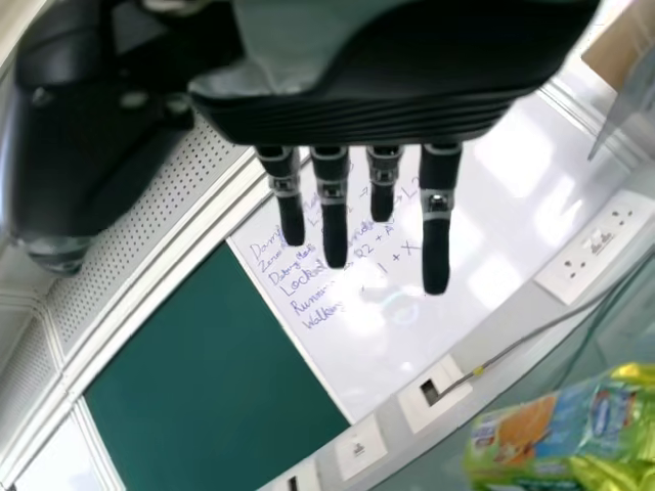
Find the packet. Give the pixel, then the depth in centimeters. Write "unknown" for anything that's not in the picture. (559, 429), 12.2 cm
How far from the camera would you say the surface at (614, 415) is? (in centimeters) 10.9 cm
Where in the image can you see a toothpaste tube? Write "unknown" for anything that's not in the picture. unknown
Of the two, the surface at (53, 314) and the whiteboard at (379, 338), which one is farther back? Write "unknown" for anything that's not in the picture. the surface at (53, 314)
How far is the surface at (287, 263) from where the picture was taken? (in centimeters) 75.1 cm
